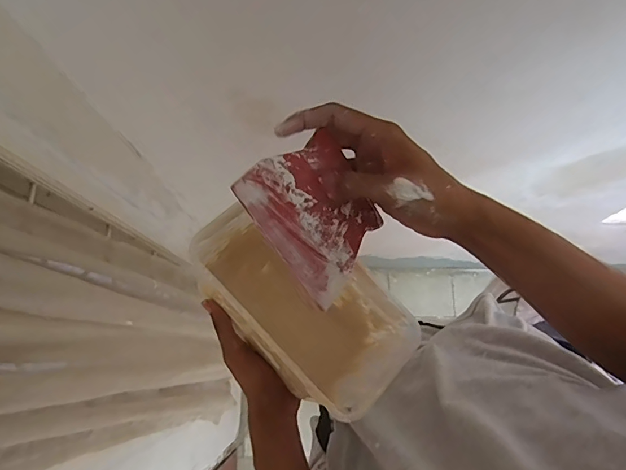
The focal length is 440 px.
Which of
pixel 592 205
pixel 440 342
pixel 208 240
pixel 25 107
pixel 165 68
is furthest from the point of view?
pixel 592 205

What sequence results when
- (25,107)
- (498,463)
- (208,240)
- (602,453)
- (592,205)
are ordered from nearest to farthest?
(602,453)
(498,463)
(208,240)
(25,107)
(592,205)

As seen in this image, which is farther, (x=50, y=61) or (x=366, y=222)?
(x=50, y=61)

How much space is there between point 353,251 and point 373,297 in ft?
0.203

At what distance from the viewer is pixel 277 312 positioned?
18.45 inches

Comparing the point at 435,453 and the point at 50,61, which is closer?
the point at 435,453

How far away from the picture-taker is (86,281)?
62.9 centimetres

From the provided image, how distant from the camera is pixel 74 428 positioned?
0.595 metres

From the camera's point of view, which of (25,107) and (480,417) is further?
(25,107)

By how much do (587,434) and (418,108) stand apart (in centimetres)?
66.0

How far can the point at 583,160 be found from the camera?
982mm

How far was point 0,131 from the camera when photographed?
538 mm

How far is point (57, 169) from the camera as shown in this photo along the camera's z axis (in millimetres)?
652

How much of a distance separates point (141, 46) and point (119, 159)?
0.277 metres

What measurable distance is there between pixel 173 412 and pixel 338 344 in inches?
23.70

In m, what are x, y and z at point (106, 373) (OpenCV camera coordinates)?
(-0.313, 0.210, 0.661)

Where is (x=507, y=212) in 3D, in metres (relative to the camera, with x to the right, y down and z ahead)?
(0.157, -0.018, 0.350)

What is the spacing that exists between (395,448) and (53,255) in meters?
0.558

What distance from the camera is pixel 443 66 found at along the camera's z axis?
0.748m

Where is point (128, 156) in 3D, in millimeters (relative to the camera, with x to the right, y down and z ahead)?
(-367, -157, 871)

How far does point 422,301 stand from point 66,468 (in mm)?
1665

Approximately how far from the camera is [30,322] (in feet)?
1.668

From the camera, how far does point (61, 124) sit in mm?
659
